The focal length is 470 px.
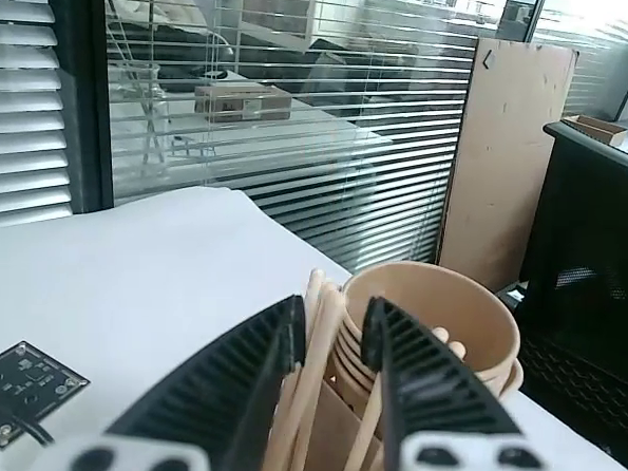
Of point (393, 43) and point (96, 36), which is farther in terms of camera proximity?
point (393, 43)

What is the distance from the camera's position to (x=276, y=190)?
0.838 m

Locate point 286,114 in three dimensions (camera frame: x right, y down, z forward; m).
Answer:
(-0.045, -0.200, 0.785)

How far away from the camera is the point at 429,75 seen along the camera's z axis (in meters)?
0.955

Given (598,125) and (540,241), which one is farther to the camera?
(598,125)

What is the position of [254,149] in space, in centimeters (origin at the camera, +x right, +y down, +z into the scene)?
(-9.6, -13.9, 77.2)

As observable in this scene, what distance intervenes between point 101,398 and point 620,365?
0.593m

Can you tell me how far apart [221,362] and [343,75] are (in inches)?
30.97

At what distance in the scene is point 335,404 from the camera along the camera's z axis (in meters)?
0.193

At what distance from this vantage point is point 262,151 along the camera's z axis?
0.784 m

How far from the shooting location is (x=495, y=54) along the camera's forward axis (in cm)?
97.6

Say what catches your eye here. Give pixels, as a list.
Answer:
- paper cups (433,322)

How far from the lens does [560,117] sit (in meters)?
1.220

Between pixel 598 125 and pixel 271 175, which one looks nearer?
pixel 271 175

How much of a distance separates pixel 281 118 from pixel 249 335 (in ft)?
2.306

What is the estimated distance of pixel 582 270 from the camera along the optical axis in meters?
0.607

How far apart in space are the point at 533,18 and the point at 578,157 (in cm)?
72.7

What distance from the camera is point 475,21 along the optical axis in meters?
0.971
